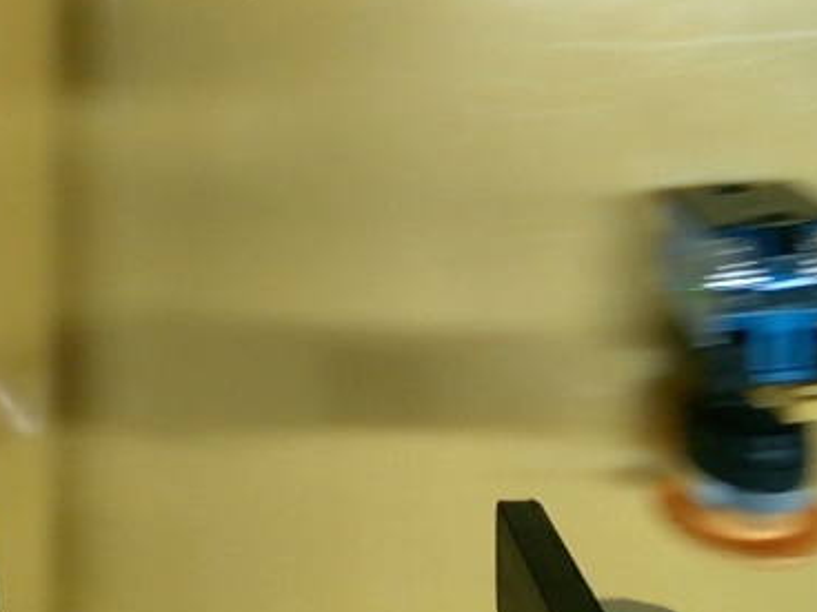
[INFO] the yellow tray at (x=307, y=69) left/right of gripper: Right
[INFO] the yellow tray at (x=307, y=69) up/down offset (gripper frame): 9 centimetres up
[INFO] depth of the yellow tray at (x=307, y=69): 20 centimetres
